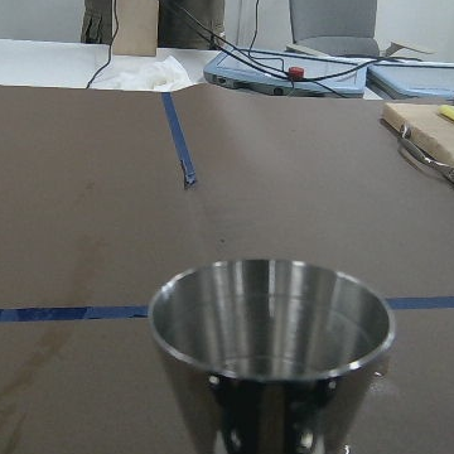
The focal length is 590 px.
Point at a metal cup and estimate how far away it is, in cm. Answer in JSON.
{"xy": [273, 344], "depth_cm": 21.0}
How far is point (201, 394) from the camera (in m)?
0.158
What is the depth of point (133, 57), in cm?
123.8
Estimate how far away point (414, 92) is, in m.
1.067
